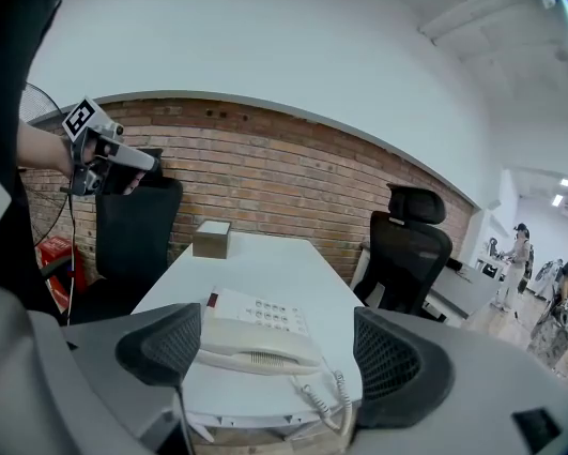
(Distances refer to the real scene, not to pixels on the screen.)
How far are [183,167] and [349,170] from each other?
0.987 meters

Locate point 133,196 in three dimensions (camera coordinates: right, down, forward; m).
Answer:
(-0.730, -0.155, 0.600)

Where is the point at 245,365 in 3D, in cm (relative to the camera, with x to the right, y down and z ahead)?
(-5.7, 21.3, 20.0)

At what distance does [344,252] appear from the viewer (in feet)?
3.738

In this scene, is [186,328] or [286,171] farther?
[286,171]

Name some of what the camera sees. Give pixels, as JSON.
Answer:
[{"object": "coiled cord", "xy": [346, 402]}]

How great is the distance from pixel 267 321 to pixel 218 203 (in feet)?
2.402

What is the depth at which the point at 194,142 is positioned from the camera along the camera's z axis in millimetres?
738

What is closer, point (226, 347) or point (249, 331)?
point (226, 347)

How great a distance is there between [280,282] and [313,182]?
65.4cm

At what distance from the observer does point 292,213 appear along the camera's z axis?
0.969 metres

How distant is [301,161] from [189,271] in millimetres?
791

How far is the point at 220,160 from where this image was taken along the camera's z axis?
797 millimetres

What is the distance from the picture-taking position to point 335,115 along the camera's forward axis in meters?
0.737

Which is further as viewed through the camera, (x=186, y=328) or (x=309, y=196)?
(x=309, y=196)

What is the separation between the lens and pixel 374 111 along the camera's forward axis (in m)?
0.775

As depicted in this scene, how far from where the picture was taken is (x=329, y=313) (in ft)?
1.320

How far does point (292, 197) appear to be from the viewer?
94.4 cm
